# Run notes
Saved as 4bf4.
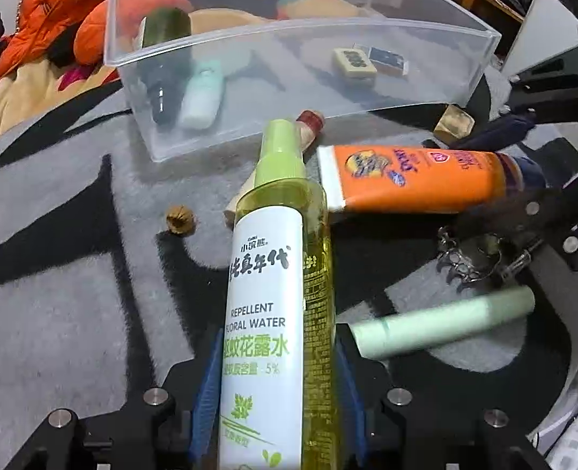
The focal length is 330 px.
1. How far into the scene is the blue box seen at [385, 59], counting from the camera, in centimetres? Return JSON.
{"answer_cm": 17}
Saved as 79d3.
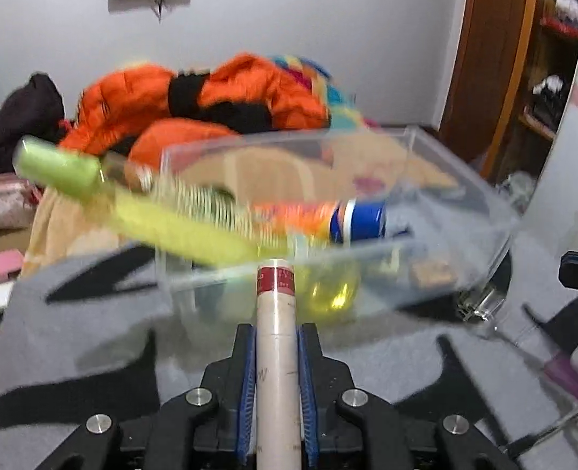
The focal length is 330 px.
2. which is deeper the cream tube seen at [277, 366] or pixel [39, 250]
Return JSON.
{"answer": "pixel [39, 250]"}
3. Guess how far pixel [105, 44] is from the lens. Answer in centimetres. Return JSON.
{"answer_cm": 127}
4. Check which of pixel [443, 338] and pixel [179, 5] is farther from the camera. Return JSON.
{"answer": "pixel [179, 5]"}
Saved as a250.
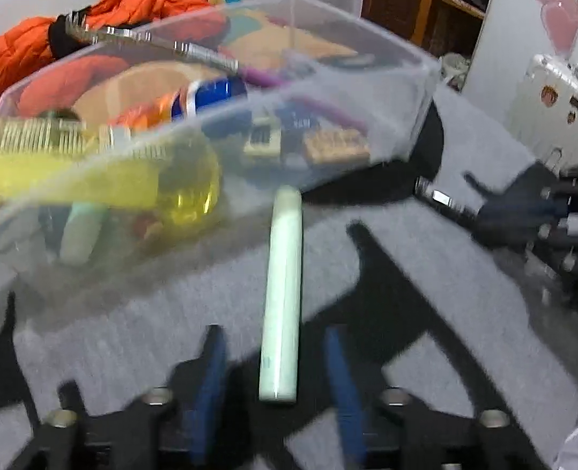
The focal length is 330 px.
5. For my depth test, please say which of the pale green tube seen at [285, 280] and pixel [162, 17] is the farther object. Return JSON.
{"answer": "pixel [162, 17]"}
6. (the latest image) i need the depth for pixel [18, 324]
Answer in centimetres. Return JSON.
{"answer_cm": 13}
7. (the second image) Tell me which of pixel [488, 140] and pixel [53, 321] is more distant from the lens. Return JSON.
{"answer": "pixel [488, 140]"}
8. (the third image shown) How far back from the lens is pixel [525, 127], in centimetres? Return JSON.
{"answer_cm": 68}
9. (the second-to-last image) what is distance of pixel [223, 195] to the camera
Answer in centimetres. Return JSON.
{"answer_cm": 26}
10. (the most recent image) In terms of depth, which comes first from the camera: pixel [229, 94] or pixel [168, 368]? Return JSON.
{"answer": "pixel [168, 368]"}
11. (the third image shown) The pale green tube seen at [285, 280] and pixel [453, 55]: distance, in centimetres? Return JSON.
{"answer_cm": 173}
